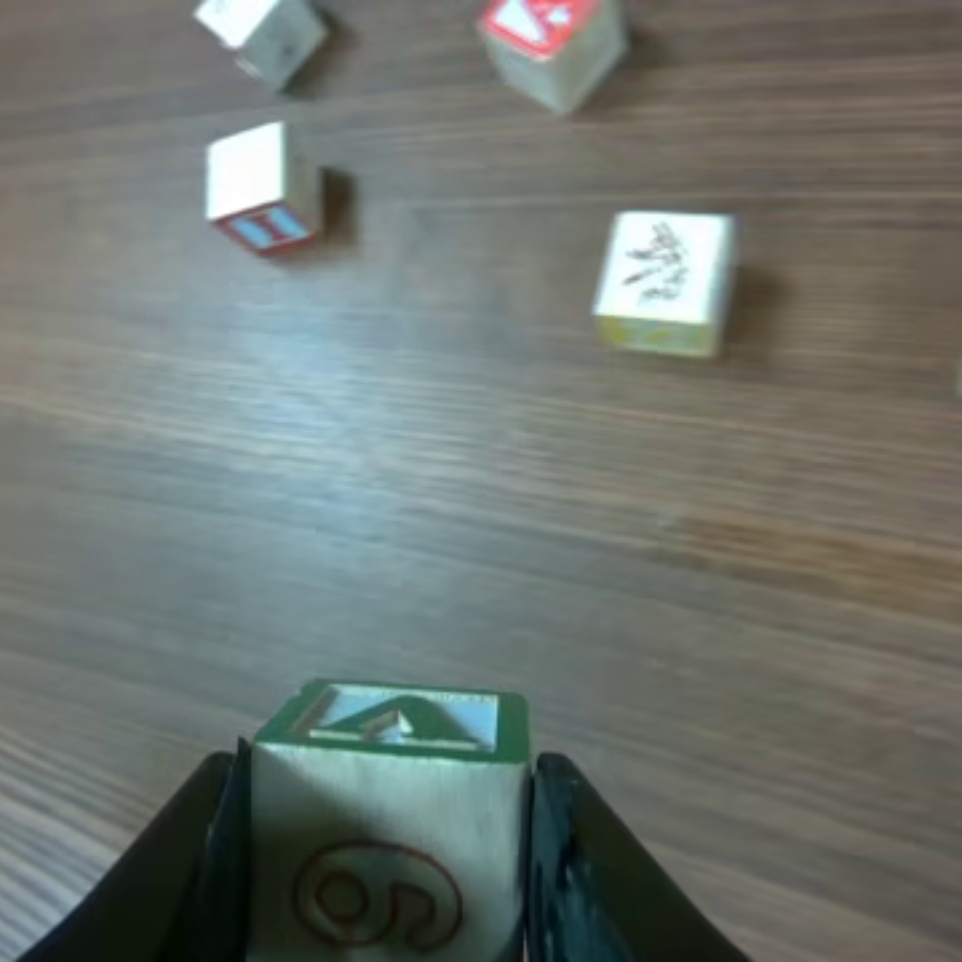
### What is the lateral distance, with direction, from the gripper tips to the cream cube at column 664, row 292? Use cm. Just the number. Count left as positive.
-7.2

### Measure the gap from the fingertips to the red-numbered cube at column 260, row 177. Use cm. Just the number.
24.9

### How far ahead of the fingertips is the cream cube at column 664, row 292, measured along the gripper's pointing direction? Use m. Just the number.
0.161

